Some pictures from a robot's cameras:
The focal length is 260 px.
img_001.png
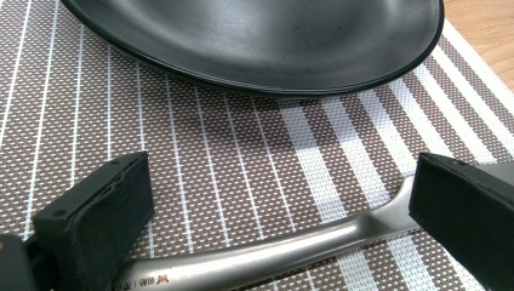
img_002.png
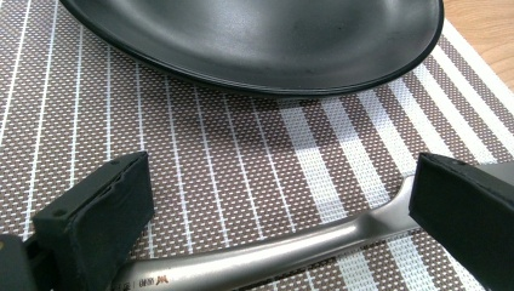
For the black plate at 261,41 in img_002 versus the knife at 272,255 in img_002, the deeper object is the black plate.
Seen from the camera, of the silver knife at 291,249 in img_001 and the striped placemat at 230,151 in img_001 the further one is the striped placemat.
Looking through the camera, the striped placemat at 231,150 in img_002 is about 11.3 centimetres away.
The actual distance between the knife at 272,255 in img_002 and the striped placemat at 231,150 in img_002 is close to 4.5 centimetres.
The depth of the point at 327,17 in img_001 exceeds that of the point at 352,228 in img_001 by 5.9 centimetres.
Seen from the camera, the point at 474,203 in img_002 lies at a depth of 6.5 centimetres.
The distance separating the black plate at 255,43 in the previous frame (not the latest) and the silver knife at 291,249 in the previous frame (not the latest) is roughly 10.3 centimetres.
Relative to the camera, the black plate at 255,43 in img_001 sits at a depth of 13.9 centimetres.
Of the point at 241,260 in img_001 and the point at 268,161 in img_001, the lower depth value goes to the point at 241,260 in img_001.
